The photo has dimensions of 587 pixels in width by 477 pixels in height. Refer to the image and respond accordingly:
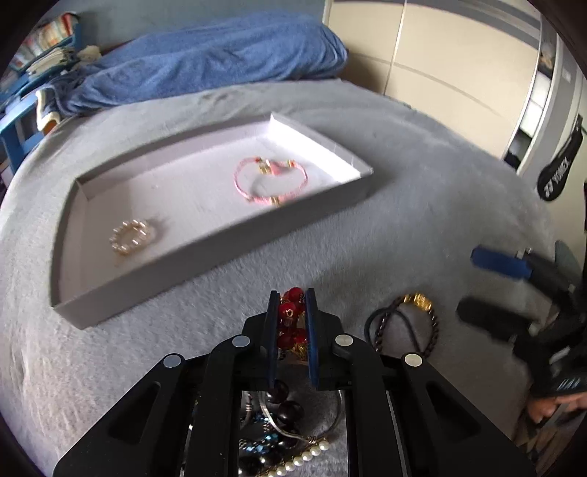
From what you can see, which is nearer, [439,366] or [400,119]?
[439,366]

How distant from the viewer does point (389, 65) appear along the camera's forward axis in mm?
1048

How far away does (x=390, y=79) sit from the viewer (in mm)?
1104

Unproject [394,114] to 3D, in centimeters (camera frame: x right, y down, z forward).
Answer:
(29.1, -37.0, 53.0)

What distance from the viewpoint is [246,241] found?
0.156m

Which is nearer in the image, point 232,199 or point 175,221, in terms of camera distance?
point 175,221

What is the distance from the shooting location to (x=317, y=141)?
0.821 ft

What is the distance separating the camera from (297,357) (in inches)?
4.54

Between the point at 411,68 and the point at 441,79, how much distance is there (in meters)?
0.221

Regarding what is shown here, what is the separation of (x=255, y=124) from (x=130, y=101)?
2.297 ft

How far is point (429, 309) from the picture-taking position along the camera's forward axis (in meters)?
0.146

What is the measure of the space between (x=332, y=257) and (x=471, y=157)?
20.87 inches

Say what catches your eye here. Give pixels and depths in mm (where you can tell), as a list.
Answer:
- pink bracelet [270, 180]
- grey tray [206, 252]: 137 mm

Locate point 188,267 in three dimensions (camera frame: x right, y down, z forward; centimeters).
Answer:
(-6.9, 1.6, 13.6)

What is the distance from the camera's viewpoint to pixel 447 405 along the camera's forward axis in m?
0.042

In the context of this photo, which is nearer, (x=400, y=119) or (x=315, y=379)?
(x=315, y=379)

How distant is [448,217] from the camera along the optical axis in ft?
0.758

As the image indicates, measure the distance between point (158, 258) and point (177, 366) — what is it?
2.85 inches
